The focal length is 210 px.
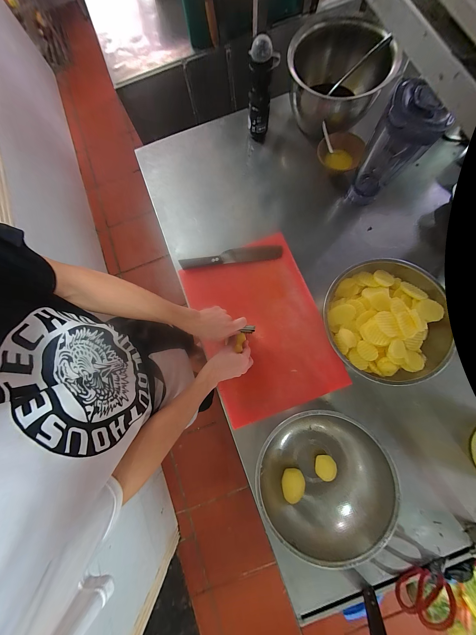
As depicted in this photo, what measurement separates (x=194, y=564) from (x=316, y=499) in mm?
1424

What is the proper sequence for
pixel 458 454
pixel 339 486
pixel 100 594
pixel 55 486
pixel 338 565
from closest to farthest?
pixel 55 486 → pixel 100 594 → pixel 338 565 → pixel 339 486 → pixel 458 454

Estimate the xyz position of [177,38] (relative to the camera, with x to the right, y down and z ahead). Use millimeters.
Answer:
(-313, -1432, 1067)

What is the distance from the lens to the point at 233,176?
0.770m

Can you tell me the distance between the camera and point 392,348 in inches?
19.21

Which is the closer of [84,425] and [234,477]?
[84,425]

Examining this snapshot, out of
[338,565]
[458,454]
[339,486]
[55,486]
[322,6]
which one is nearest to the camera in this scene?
[55,486]

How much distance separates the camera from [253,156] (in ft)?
2.613

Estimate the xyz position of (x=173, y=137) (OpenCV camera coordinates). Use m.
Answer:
(-0.254, -0.704, 0.814)

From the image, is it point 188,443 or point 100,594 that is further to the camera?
point 188,443

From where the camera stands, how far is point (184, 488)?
1.405 m

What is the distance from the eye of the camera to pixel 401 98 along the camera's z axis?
492mm

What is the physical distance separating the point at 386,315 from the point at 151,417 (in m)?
0.569

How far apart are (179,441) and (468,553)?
4.597ft

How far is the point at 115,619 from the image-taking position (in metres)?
0.841

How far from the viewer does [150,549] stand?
1.077 m

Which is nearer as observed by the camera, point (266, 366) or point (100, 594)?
point (100, 594)

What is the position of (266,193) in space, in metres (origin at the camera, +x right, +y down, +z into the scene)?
(0.103, -0.453, 0.760)

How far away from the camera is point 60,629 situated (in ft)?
0.705

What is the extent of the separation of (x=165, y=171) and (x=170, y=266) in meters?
0.999

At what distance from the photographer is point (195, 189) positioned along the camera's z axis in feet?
2.497

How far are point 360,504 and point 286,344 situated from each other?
16.78 inches

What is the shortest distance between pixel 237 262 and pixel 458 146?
1.001 metres
